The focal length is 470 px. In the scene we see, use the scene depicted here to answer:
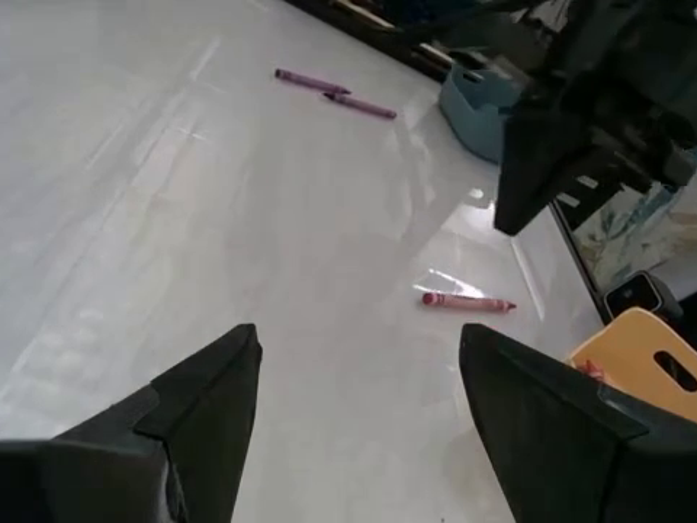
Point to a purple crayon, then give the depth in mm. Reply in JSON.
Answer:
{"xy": [334, 89], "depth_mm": 538}

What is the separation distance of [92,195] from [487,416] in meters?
0.262

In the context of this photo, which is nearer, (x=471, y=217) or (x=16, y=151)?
(x=16, y=151)

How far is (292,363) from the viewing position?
26.3cm

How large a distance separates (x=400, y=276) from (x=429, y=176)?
7.11 inches

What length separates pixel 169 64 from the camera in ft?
1.332

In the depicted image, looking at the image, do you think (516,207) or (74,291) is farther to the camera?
(516,207)

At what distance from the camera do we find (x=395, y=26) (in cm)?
75.5

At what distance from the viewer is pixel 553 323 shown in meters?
0.429

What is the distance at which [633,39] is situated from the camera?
26.3cm

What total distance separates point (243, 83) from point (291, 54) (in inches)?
5.02

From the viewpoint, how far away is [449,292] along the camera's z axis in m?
0.387

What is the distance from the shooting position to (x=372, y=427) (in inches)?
10.28

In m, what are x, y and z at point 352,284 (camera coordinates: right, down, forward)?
(0.002, 0.016, 0.333)

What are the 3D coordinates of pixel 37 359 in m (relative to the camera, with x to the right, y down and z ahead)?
(-0.137, 0.043, 0.196)

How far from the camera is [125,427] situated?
5.9 cm

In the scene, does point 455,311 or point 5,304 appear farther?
point 455,311

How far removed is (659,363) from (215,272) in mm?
327
